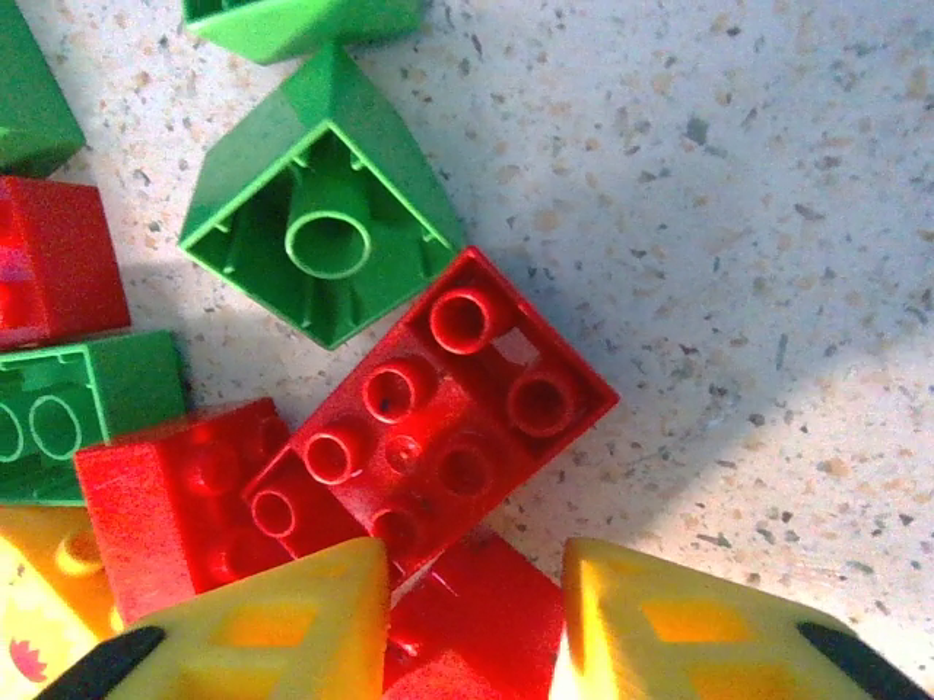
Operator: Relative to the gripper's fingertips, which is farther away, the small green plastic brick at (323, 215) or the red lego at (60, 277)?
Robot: the red lego
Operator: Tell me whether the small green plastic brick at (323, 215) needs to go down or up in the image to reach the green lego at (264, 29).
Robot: up
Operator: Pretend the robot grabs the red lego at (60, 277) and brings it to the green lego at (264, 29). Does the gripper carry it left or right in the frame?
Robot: right
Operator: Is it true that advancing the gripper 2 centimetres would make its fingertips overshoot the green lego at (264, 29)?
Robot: no
